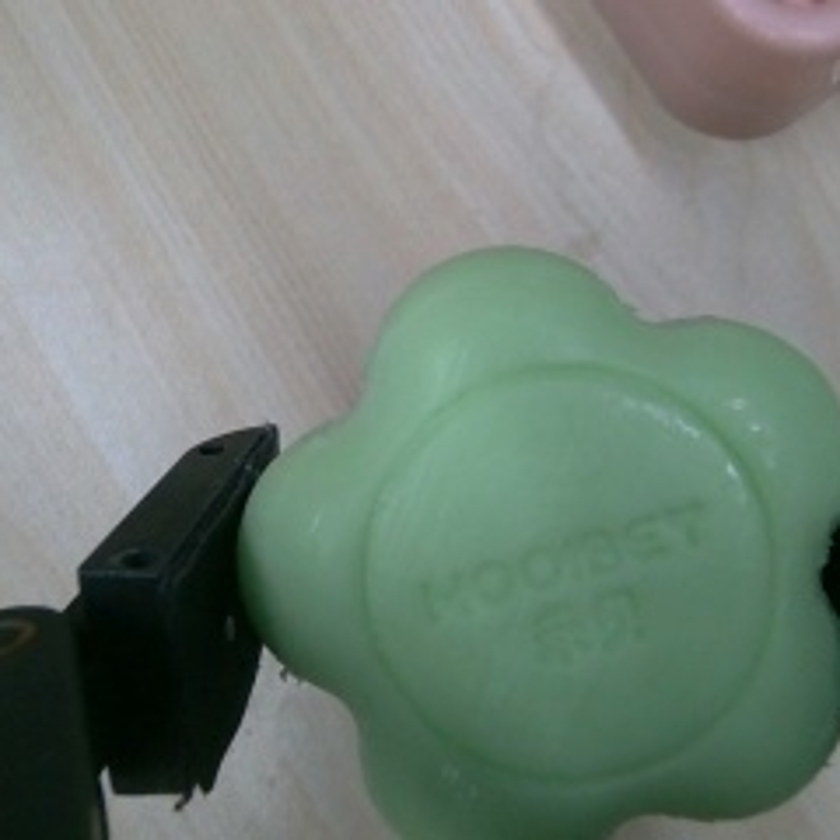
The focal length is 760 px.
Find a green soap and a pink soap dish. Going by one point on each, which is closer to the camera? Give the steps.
Green soap: at (537, 537), depth: about 6.8 cm
Pink soap dish: at (743, 61), depth: about 13.8 cm
Comparison: 6.8 < 13.8
Closer to the camera: green soap
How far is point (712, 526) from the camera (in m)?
0.068
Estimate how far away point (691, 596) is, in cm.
6.9
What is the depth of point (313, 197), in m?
0.160
